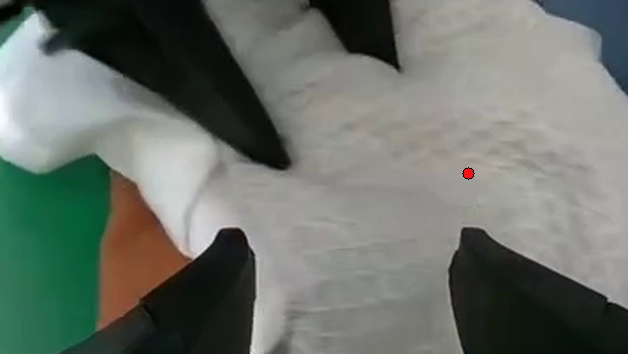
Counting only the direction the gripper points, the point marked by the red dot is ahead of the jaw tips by 66 millimeters.
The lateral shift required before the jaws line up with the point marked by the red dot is 42 millimeters to the right.
